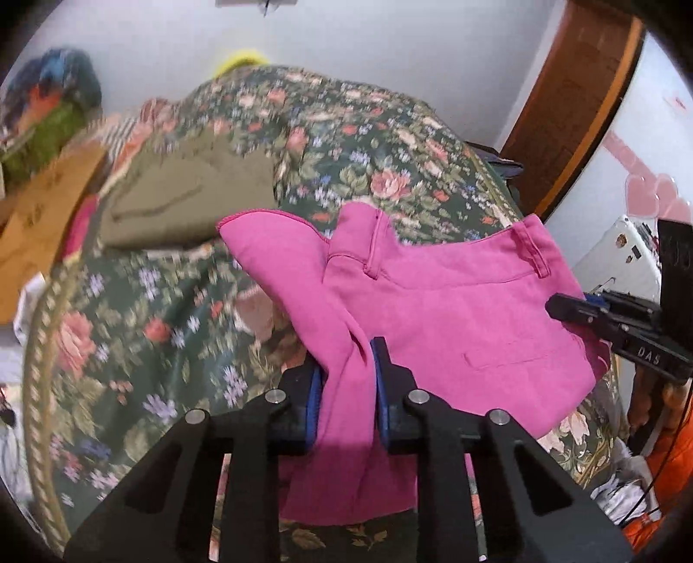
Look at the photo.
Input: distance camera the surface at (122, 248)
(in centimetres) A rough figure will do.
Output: Somewhere near 20 centimetres.
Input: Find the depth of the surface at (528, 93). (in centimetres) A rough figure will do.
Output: It's about 141 centimetres away.
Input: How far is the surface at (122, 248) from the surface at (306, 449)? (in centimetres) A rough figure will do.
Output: The distance is about 27 centimetres.
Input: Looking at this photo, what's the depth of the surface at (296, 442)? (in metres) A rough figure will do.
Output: 0.06 metres from the camera.
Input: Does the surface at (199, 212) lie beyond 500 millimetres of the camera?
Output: No
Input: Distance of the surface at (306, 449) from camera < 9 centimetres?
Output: Yes
